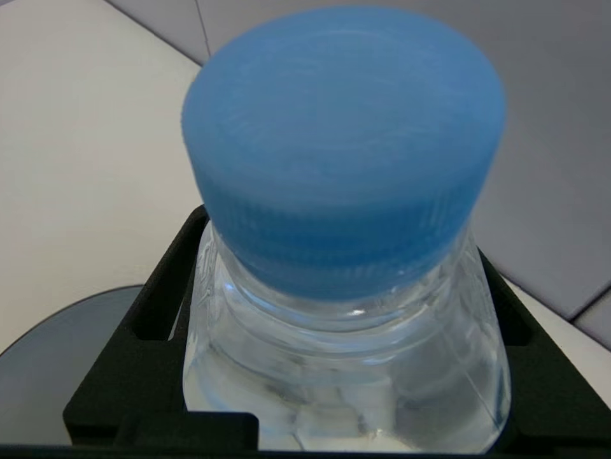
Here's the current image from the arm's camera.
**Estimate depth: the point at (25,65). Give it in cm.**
52.8

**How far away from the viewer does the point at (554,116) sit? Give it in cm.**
20.3

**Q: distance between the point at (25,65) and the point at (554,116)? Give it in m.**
0.617

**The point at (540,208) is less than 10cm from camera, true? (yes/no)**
no

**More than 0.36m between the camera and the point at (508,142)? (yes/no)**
no

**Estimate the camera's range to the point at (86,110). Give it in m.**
0.451

